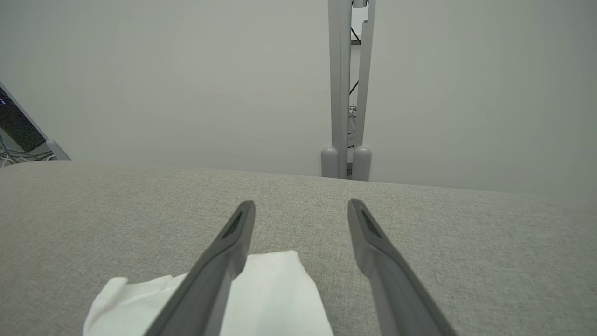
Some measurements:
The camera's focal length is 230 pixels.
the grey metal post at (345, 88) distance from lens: 18 inches.
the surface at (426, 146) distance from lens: 19 inches.
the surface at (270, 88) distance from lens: 19 inches.
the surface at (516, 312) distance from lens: 5 inches.
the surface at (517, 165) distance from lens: 18 inches.
